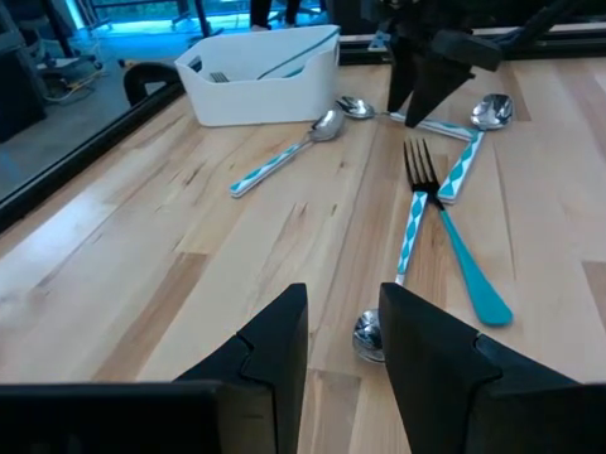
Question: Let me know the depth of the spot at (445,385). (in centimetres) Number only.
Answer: 6.7

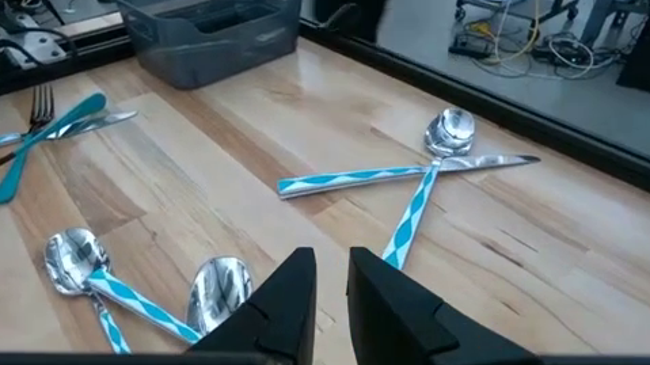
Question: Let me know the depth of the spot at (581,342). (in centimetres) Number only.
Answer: 25.7

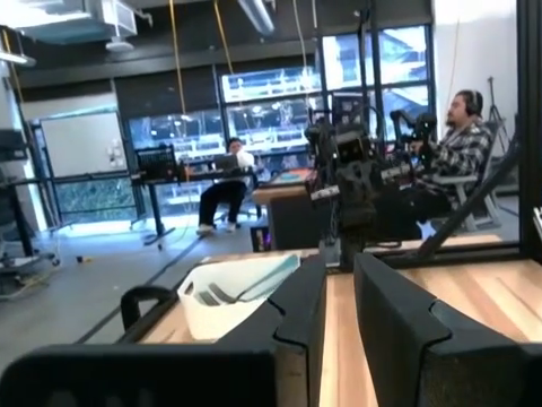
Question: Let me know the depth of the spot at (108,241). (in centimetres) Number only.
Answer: 469.9

